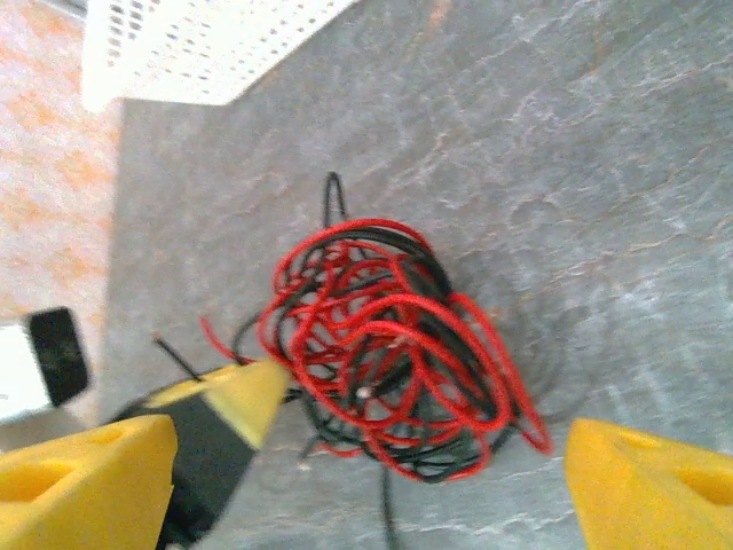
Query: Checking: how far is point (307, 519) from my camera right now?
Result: 273 mm.
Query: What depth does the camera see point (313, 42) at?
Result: 322 mm.
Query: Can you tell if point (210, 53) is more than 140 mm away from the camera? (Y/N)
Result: Y.
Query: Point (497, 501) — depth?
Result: 191 mm.
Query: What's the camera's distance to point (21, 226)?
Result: 597 mm.
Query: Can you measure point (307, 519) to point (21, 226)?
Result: 581 mm.
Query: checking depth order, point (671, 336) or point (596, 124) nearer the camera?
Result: Point (671, 336).
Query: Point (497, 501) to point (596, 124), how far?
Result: 163 mm.
